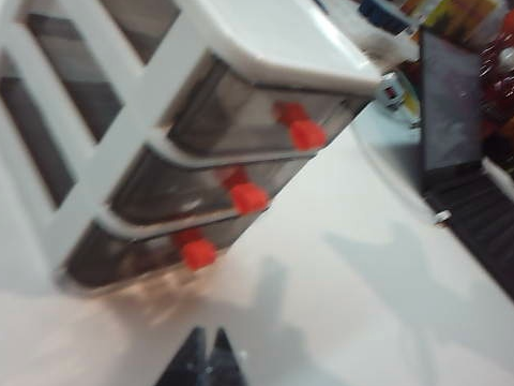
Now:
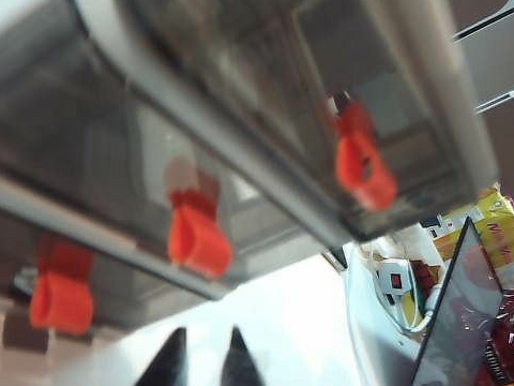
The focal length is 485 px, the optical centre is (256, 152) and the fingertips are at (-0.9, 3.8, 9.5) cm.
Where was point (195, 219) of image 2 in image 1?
[241, 186]
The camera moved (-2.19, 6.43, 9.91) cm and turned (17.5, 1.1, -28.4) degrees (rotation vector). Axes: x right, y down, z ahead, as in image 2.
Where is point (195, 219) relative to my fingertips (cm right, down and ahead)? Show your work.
Same point in image 1: (241, 186)
Lens distortion: small
Without the rotation = (241, 186) rotated by (-17.5, -1.1, 28.4) degrees = (177, 322)
Parallax in y = 322 - 219 = 103 px
Pixels from centre = 322 - 152 = 170 px
Depth = (focal length * move down - pixels from centre * move ahead) / parallax = (485 * 6.43 - 170 * 9.91) / 103 = (3118.55 - 1684.7) / 103 = 1433.85 / 103 = 13.9 cm
Right of the camera = (x - centre x) * depth / focal length = (195 - 256) * 13.9 / 485 = -1.7 cm
Down from the camera = (y - centre y) * depth / focal length = (219 - 152) * 13.9 / 485 = 1.9 cm
From the fingertips = (right, down, depth) - fingertips = (-1.7, 1.9, 13.9) - (-0.9, 3.8, 9.5) = (-0.8, -1.9, 4.4) cm
Would the fingertips close on that exact spot? no
